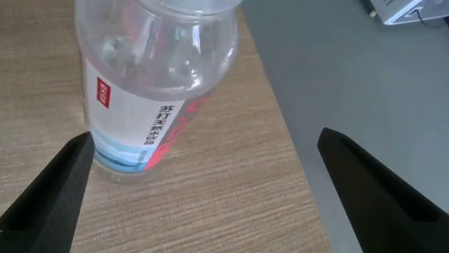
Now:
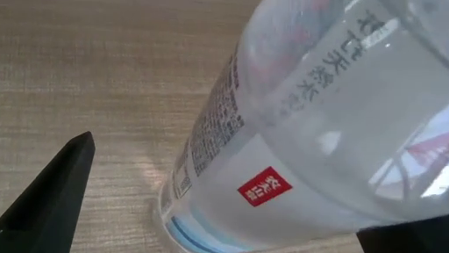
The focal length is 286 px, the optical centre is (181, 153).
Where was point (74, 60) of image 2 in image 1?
[6, 29]
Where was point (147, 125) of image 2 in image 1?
[79, 80]
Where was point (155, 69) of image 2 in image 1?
hidden
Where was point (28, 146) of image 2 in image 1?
out of view
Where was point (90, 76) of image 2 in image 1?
[23, 43]
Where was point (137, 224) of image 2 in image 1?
hidden
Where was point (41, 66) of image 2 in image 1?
out of view
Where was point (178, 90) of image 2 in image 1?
hidden
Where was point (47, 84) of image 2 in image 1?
out of view
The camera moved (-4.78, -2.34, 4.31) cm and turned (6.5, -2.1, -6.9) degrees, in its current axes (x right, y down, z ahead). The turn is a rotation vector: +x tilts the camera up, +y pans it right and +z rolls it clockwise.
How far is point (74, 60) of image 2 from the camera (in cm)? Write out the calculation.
Match in image 1: (6, 29)
Lens distortion: small
Without the rotation = (6, 29) rotated by (-6.5, 2.1, 6.9) degrees = (40, 50)
Shift in x = 40 - 74 = -34 px
Pixels from centre = 40 - 181 = -141 px
Depth = (focal length * move right - pixels from centre * move ahead) / shift = (286 * (-4.78) - (-141) * 4.31) / (-34) = (-1367.08 - (-607.71)) / (-34) = -759.37 / (-34) = 22.3 cm
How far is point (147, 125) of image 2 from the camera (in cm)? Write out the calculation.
Match in image 1: (79, 80)
Lens distortion: small
Without the rotation = (79, 80) rotated by (-6.5, 2.1, 6.9) degrees = (100, 104)
Shift in x = 100 - 147 = -47 px
Pixels from centre = 100 - 181 = -81 px
Depth = (focal length * move right - pixels from centre * move ahead) / shift = (286 * (-4.78) - (-81) * 4.31) / (-47) = (-1367.08 - (-349.11)) / (-47) = -1017.97 / (-47) = 21.7 cm
